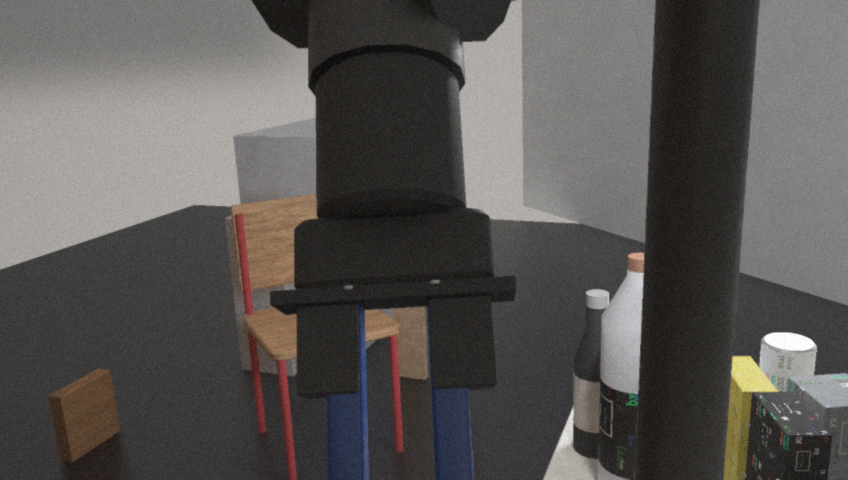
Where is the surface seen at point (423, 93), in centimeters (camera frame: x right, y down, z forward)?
(0.0, -5.8, 29.3)

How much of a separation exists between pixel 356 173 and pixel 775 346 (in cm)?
99.4

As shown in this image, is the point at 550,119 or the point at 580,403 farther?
the point at 550,119

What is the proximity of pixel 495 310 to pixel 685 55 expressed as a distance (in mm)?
3381

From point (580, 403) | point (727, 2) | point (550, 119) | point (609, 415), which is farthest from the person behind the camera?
point (550, 119)

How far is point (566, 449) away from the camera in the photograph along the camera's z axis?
3.447 feet

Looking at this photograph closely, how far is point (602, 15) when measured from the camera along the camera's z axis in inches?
195.70

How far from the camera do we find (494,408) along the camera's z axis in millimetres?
2825

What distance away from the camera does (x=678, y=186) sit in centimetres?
52.0

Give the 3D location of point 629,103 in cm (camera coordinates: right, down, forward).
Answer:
(134.7, -89.5, 486.9)

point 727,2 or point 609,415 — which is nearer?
point 727,2

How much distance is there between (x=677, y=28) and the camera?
50.0 centimetres

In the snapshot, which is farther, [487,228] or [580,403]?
[580,403]

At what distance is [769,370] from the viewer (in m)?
1.105

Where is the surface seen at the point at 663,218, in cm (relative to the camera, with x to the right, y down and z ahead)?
(17.2, -1.5, 53.4)

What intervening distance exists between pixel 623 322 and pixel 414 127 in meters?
0.639

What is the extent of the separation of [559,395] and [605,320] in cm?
210.5

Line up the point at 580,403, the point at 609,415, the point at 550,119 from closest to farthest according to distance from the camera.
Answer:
the point at 609,415
the point at 580,403
the point at 550,119

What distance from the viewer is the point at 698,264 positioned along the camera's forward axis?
52.7 cm

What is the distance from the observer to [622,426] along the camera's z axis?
2.926 feet

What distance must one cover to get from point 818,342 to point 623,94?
2.194 metres

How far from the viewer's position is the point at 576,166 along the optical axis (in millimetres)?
5468

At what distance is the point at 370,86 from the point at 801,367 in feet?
3.300
